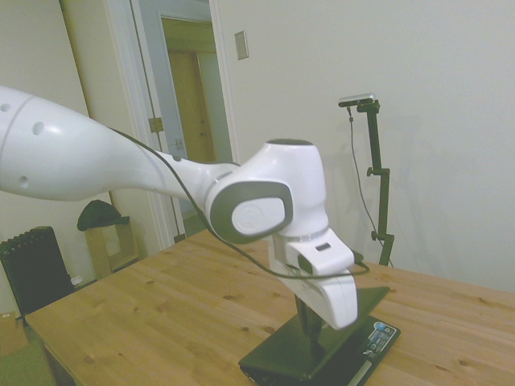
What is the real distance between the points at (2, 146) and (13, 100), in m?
0.05
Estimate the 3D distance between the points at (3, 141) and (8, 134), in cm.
0.7
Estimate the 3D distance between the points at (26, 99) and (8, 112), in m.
0.03
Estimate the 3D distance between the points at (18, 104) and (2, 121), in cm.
2.5
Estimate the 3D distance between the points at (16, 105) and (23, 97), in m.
0.02
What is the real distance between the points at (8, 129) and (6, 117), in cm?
1.2
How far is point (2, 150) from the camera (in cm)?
30.1
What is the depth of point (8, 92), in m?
0.32
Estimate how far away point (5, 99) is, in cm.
31.1
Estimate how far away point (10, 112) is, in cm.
30.6
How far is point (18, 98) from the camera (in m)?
0.32
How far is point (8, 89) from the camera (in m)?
0.33
